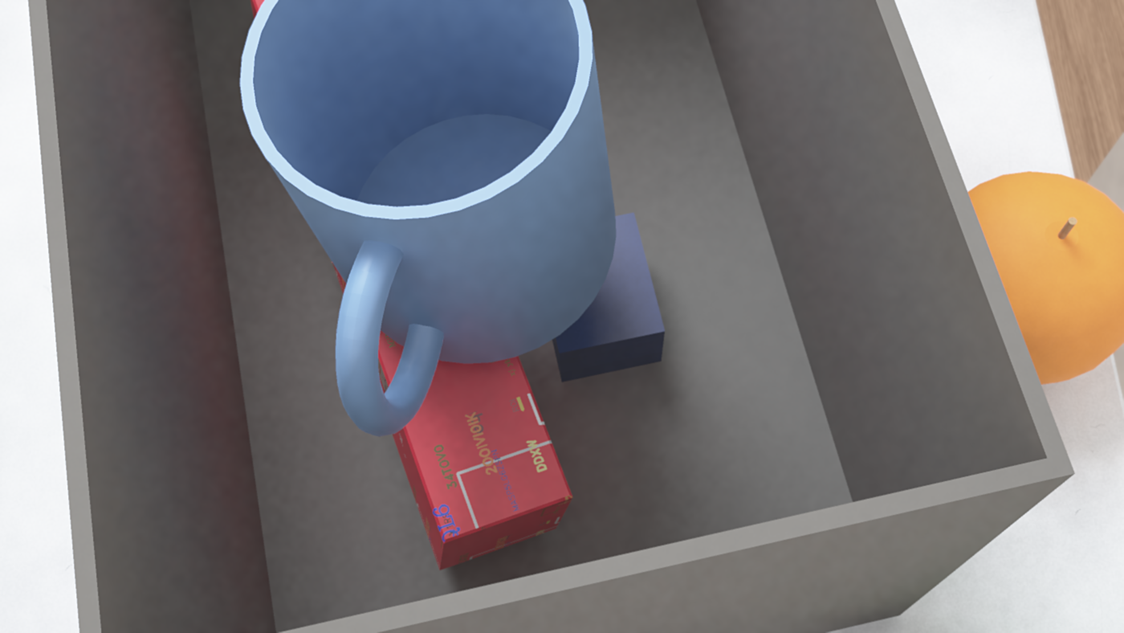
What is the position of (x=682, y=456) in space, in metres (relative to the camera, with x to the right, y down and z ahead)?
(0.040, 0.047, 0.443)

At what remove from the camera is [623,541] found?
43.3cm

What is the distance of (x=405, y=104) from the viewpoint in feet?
1.29

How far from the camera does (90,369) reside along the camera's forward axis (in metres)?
0.29

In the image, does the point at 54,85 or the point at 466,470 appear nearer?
the point at 54,85

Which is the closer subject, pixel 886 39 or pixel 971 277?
pixel 971 277

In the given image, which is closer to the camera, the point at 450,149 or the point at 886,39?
the point at 886,39

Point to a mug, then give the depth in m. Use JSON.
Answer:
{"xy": [429, 141], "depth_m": 0.407}

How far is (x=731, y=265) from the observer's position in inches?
18.46

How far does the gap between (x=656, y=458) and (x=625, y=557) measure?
18.1 centimetres

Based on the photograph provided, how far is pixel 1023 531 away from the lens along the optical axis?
434 millimetres

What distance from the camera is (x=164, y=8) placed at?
464mm

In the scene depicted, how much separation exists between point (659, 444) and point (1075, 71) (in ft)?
4.10

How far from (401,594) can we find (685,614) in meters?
0.13

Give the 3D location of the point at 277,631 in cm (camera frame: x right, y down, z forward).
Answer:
(-9.1, 10.1, 42.5)

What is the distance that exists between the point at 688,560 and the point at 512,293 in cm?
10.4

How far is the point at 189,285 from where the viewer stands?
0.41 metres

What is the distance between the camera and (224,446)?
1.338 feet
